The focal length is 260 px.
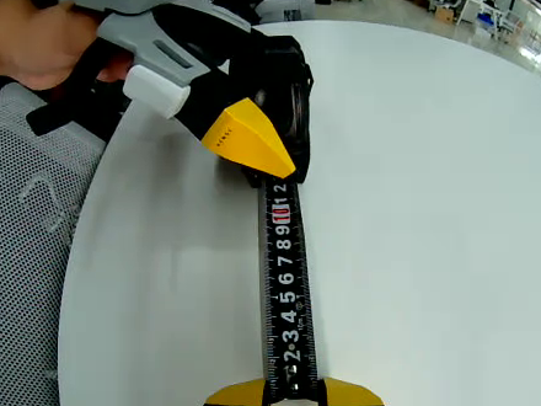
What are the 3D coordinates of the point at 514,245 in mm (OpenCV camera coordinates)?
(177, 21, 126)

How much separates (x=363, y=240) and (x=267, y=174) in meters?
0.071

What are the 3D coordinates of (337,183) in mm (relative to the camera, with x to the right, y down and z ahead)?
(44, -13, 169)

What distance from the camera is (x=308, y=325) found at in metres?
0.108

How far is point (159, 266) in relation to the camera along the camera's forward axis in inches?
6.17

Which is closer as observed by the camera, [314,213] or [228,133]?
[228,133]

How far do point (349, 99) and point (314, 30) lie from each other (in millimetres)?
236

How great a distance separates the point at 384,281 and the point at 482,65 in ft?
1.338

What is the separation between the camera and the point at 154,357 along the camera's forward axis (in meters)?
0.126

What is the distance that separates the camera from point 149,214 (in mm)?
181

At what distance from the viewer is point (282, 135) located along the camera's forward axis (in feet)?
0.498

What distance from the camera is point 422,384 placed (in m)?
0.096

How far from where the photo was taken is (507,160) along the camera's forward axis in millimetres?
166

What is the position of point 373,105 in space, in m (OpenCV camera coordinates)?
(0.089, -0.092, 0.210)

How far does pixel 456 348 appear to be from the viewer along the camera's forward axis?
0.102 metres

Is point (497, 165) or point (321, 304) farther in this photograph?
point (497, 165)

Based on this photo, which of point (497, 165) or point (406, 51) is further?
point (406, 51)

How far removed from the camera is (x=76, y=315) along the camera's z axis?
14.7 cm

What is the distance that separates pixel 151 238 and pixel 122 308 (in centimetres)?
5.3

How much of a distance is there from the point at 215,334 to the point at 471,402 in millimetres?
160

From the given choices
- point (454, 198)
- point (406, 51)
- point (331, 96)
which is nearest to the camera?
point (454, 198)

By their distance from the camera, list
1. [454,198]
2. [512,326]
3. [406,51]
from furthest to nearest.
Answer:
[406,51], [454,198], [512,326]

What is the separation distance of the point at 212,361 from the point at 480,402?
16.4 centimetres
